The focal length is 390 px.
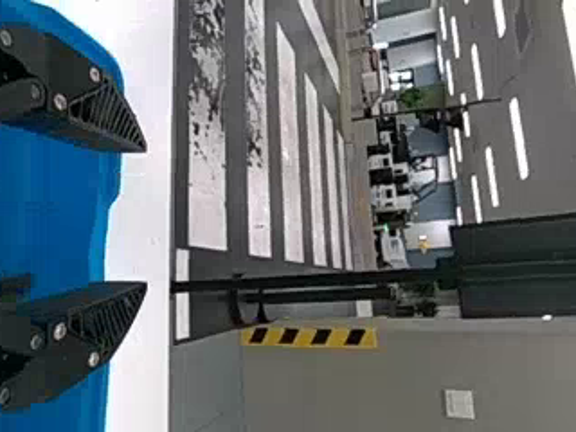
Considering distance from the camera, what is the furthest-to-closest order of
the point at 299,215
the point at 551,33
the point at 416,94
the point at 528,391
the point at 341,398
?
the point at 416,94, the point at 551,33, the point at 299,215, the point at 341,398, the point at 528,391

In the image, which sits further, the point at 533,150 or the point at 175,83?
the point at 533,150

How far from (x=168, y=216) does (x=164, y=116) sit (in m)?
0.13

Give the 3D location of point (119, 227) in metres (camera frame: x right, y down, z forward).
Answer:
(-0.181, 0.012, 0.412)

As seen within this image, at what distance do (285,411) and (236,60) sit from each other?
2243mm

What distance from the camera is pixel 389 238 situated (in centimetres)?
928.8

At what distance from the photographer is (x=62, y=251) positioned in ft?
0.93

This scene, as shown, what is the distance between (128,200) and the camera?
42.8cm

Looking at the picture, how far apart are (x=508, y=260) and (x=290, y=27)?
3588mm

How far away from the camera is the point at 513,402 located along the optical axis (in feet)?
6.07

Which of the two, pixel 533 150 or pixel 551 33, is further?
pixel 533 150

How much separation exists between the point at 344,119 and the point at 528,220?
5772 millimetres

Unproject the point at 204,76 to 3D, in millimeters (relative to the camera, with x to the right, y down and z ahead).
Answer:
(-479, -797, 2206)

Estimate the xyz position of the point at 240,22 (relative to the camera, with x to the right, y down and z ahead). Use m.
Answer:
(-0.347, -1.401, 2.796)

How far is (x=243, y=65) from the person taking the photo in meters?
2.80

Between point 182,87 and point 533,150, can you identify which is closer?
point 182,87

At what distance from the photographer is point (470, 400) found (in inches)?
75.06

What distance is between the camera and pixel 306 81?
4.61 meters

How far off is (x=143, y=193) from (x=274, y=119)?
300.9 cm

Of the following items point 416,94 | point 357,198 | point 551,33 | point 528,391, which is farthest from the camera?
point 416,94

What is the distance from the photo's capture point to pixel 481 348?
1.92 metres

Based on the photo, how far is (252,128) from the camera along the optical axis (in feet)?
9.33

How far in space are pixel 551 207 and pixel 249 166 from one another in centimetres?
426.4
